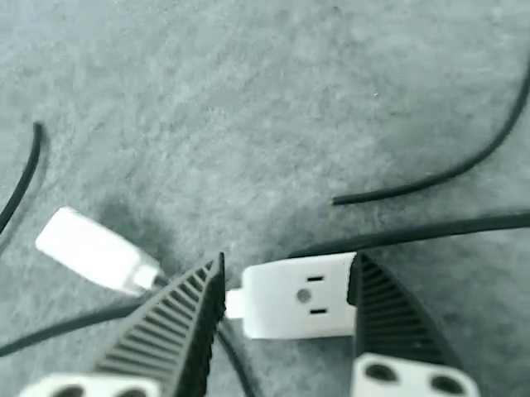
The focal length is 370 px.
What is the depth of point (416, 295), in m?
0.152
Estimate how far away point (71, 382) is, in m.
0.072
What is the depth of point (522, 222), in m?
0.151
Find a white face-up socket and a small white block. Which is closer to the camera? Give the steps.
White face-up socket: at (299, 296), depth ≈ 14.1 cm
Small white block: at (93, 251), depth ≈ 16.2 cm
Depths: 14.1 < 16.2
Answer: white face-up socket
